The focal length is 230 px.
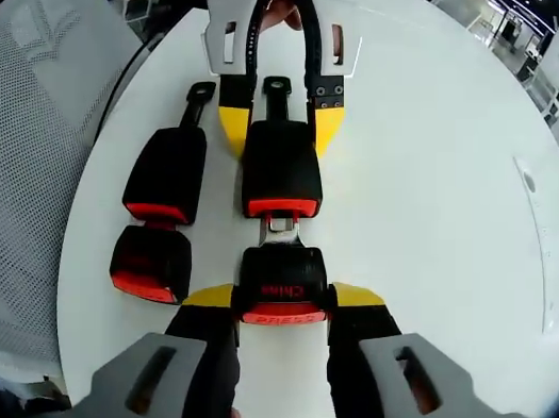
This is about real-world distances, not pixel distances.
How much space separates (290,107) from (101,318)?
24.6cm

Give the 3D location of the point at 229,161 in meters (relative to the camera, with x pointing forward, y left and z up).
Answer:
(0.172, 0.040, 0.038)

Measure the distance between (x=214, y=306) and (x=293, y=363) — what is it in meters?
0.075

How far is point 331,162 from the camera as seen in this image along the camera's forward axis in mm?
179

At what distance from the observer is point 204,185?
163mm

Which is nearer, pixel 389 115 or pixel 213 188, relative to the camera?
pixel 213 188

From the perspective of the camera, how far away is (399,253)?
0.498ft

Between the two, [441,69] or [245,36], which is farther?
[441,69]

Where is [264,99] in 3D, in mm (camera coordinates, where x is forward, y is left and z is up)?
(200, 14, 106)

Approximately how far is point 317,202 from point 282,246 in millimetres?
33

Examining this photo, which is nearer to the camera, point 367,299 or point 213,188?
point 367,299

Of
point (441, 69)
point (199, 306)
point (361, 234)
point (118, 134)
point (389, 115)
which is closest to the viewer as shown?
point (199, 306)

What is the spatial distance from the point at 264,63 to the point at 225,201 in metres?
0.187

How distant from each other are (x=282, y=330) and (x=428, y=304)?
11.3 centimetres

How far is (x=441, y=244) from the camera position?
0.513ft

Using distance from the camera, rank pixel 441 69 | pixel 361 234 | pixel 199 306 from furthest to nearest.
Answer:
1. pixel 441 69
2. pixel 361 234
3. pixel 199 306

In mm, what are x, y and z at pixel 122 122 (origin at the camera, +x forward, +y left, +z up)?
(186, 168, 89)

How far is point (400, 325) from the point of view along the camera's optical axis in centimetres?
13.0

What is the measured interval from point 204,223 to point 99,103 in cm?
22.7

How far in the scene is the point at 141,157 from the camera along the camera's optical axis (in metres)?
0.136

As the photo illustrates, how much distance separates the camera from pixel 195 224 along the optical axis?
0.150 meters

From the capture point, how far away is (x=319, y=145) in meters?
0.155

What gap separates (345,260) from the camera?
0.148 meters
